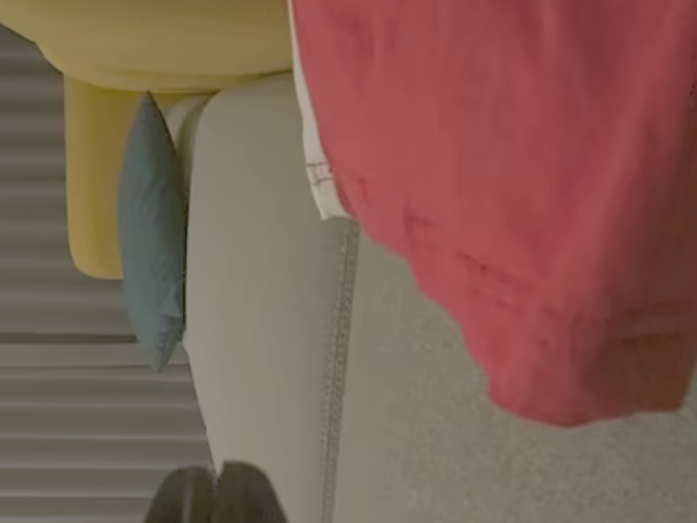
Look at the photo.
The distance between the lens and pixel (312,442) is 0.693 metres.
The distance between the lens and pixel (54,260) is 3.811 metres.
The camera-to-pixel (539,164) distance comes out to 0.142 metres.
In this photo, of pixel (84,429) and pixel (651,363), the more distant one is pixel (84,429).
